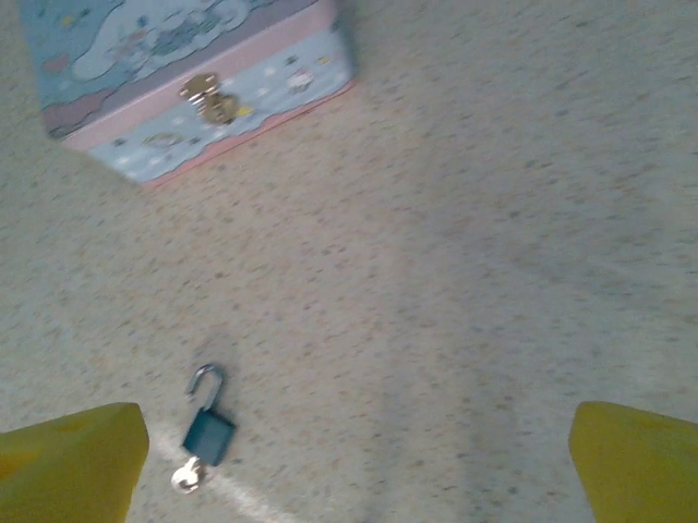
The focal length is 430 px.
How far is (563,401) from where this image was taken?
0.704 feet

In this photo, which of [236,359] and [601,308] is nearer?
[601,308]

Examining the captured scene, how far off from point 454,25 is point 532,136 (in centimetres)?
9.4

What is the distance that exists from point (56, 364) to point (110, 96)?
0.18 meters

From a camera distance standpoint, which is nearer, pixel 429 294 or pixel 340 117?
pixel 429 294

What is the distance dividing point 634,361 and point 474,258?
9.3 centimetres

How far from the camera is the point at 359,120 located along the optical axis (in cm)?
27.5

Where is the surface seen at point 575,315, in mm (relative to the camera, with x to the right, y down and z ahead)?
(118, 26, 223)

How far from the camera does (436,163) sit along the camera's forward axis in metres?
0.26

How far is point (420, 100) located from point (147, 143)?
0.17 metres

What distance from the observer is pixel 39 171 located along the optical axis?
322 mm

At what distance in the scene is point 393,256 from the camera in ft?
0.82

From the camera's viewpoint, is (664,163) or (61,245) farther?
(61,245)

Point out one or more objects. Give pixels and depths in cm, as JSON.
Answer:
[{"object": "gold clasp", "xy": [208, 96], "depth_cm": 23.4}, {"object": "padlock", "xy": [207, 433], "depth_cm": 24.1}, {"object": "silver key", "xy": [187, 476], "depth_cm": 24.5}]

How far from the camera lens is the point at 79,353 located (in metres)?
0.28

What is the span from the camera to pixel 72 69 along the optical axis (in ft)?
0.77

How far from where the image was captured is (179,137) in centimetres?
25.8

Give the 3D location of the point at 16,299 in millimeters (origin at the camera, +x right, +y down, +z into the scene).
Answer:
(-237, 24, 300)
